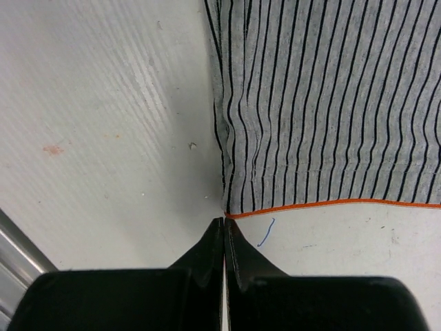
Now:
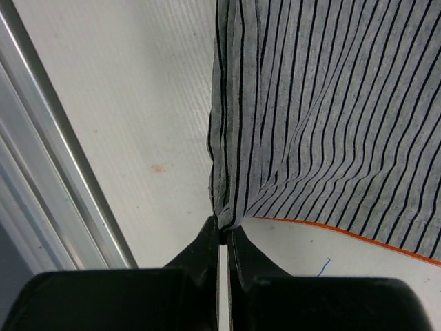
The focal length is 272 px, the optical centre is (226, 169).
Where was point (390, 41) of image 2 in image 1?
out of view
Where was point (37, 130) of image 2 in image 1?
out of view
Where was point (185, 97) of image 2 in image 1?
[65, 48]
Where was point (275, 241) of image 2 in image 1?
[214, 211]
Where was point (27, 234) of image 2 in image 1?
out of view
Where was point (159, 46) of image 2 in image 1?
out of view
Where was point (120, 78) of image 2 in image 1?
out of view
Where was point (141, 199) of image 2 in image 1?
[41, 191]
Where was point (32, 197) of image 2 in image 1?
out of view
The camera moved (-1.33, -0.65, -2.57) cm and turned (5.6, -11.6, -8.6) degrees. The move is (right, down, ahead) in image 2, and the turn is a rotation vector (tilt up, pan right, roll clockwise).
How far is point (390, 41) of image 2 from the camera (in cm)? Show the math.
Match in image 1: out of view, so can't triangulate
Depth ≈ 12.6 cm
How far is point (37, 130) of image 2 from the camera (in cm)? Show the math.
Match in image 1: out of view, so can't triangulate
Depth ≈ 18.2 cm
